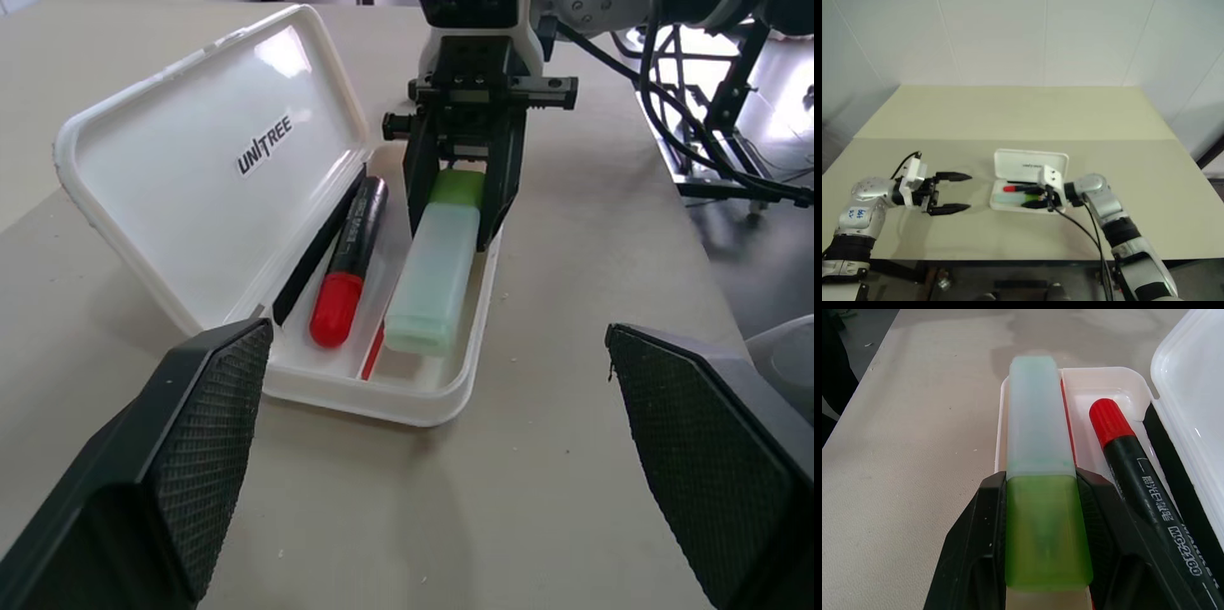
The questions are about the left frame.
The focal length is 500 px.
range to the green marker located at 435,273:
8.0 in.
the red marker located at 346,266 depth from viewpoint:
9.1 in.
breadth of the red marker located at 346,266:
0.7 in.
the green marker located at 435,273 span across:
1.0 in.
